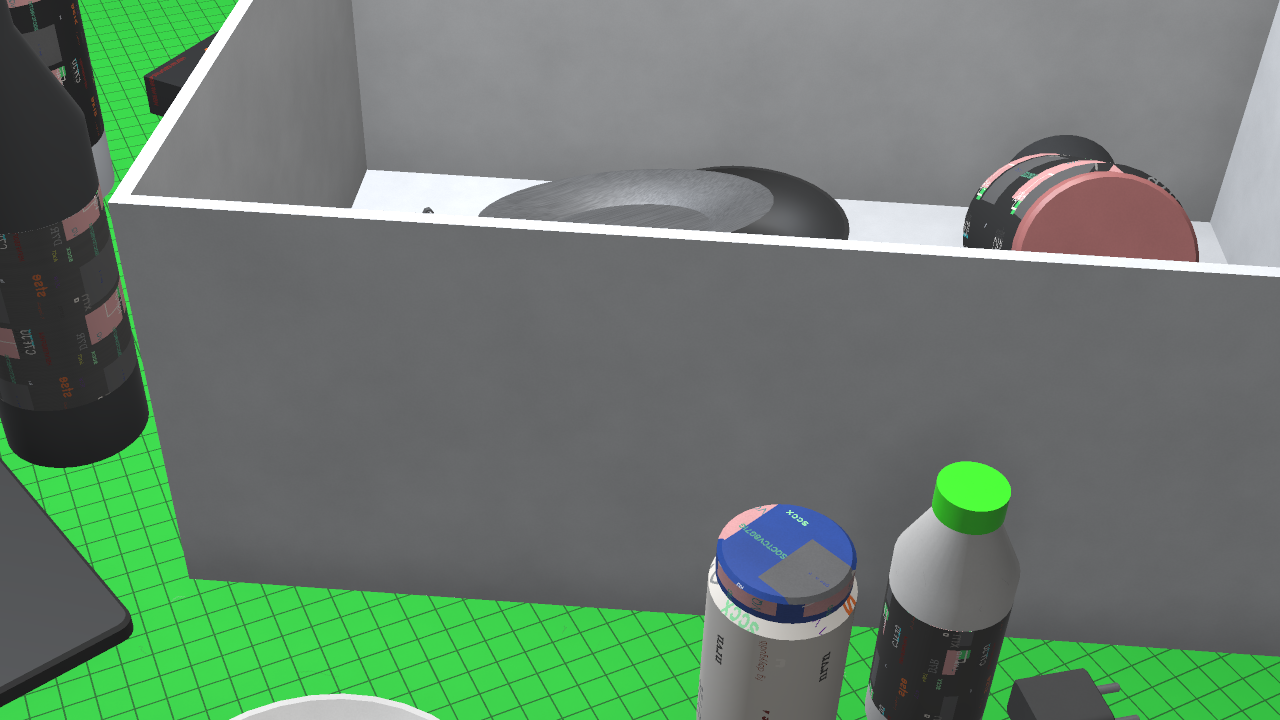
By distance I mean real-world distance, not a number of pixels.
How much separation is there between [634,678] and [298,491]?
0.18 metres

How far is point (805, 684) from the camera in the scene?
0.62 m

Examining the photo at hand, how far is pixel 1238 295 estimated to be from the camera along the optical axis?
0.61m

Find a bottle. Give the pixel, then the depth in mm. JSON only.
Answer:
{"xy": [946, 603], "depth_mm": 620}

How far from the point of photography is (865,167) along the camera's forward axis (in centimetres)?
103.3

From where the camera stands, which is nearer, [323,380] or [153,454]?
[323,380]

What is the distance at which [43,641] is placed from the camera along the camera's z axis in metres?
0.70

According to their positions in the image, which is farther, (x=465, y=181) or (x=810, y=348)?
(x=465, y=181)

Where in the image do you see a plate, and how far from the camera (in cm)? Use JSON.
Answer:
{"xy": [642, 200], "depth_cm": 92.3}

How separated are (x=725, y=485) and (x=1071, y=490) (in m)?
0.15

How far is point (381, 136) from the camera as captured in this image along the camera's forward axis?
3.421 feet

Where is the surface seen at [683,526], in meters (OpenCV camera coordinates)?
(0.020, 0.078, 0.708)

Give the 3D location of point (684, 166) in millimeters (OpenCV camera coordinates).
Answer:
(31, -133, 1041)

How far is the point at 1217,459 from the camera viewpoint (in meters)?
0.66

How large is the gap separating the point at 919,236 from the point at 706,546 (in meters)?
0.38

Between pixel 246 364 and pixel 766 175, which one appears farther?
pixel 766 175

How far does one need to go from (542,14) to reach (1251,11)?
44.7 centimetres

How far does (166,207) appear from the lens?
61.7 centimetres

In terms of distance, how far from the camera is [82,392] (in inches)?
31.04
